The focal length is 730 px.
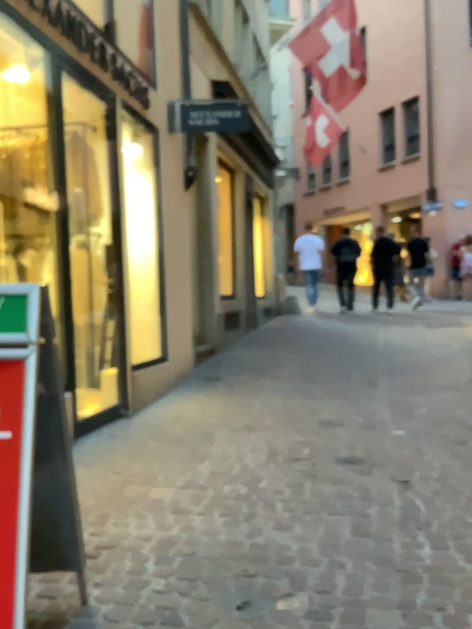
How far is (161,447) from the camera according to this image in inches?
181

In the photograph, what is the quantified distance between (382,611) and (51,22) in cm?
389

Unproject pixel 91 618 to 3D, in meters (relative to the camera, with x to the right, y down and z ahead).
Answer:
(-0.50, 1.04, 2.50)

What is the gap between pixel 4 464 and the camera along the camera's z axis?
2.12 meters

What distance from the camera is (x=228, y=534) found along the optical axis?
10.5 ft

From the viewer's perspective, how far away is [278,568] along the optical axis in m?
2.87

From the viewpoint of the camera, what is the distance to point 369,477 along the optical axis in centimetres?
396

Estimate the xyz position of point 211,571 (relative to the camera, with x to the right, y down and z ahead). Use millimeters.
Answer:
(-95, 1003, 2845)

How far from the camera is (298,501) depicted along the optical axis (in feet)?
11.8

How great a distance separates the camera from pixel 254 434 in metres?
4.92

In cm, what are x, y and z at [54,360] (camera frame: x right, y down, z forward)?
(-59, 15, 239)

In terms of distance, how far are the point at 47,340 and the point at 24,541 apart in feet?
1.99

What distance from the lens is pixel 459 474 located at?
3946 mm

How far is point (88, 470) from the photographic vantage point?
415 centimetres
